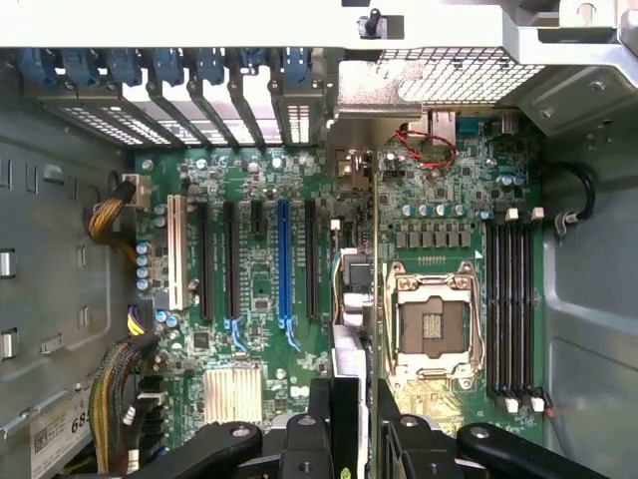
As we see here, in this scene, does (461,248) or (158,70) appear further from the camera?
(461,248)

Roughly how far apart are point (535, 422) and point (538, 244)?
14.4 centimetres

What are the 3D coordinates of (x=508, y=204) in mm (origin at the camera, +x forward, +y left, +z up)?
(306, -149, 31)

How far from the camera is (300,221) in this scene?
30.7 cm

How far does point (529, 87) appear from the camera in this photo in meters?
0.238

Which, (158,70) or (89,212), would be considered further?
(89,212)

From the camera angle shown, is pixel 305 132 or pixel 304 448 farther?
pixel 305 132

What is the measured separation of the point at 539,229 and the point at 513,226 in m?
0.024

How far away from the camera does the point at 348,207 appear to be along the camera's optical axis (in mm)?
307

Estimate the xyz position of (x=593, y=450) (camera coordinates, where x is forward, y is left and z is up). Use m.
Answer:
(0.261, -0.185, -0.139)

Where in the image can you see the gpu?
(350, 328)

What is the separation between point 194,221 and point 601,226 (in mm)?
286

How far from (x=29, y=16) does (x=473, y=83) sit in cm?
22.2

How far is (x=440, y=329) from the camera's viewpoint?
0.310 m

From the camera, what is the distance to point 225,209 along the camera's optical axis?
29.7 centimetres

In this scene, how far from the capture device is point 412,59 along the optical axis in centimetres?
18.1

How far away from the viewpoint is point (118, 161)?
293 mm

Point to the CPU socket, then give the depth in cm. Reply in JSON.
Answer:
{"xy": [432, 324], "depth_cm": 31.0}

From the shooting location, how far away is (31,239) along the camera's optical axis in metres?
0.200
